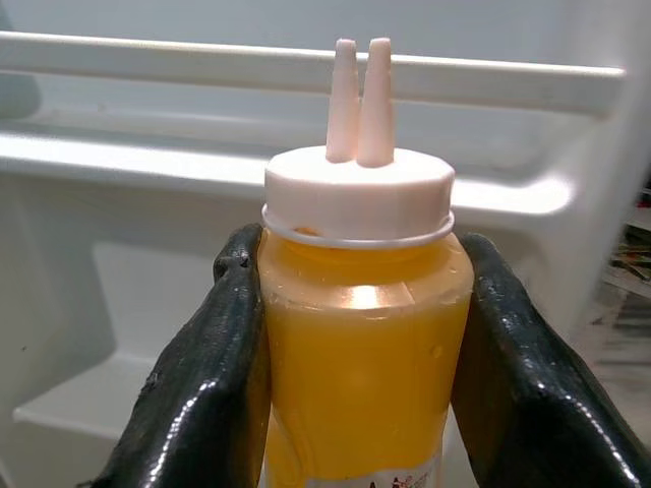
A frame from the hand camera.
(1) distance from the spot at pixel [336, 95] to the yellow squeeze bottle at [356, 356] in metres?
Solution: ~0.042 m.
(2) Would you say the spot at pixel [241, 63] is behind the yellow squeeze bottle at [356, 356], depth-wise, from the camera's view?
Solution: Yes.
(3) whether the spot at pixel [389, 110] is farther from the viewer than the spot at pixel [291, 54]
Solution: No.
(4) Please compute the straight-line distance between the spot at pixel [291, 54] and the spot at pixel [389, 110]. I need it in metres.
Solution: ~0.080 m.
